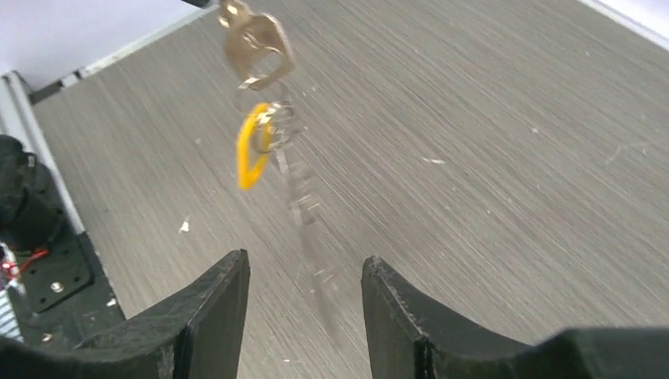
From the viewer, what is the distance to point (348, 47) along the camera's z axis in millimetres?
607

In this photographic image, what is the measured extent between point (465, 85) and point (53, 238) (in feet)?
1.725

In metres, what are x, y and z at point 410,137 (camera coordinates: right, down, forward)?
(0.089, -0.061, 0.520)

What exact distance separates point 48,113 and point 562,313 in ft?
2.242

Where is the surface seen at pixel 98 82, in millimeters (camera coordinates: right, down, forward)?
(-344, -157, 615)

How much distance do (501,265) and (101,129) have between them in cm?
52.1

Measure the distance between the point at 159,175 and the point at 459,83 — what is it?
1.286ft

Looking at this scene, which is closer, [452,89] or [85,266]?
[85,266]

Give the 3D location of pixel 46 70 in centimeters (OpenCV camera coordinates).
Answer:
(-45.9, -19.0, 66.6)

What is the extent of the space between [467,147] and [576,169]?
0.115 metres

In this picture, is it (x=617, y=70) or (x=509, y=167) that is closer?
(x=509, y=167)

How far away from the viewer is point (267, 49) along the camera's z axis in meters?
0.139

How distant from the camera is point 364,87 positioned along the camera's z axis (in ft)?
1.859

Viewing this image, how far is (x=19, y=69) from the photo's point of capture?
64.5 centimetres

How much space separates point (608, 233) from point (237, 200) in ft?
1.286

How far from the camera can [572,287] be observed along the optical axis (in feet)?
1.360

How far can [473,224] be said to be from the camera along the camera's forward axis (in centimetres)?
45.6

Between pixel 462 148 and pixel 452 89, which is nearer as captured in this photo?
pixel 462 148

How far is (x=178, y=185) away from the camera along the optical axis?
50.9 centimetres

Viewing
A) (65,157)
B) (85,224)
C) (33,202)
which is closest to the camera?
(33,202)

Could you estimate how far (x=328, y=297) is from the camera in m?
0.426

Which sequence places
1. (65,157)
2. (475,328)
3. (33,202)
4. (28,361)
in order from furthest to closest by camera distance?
(65,157) > (33,202) > (475,328) > (28,361)

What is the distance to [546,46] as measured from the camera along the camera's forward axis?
57.8 centimetres
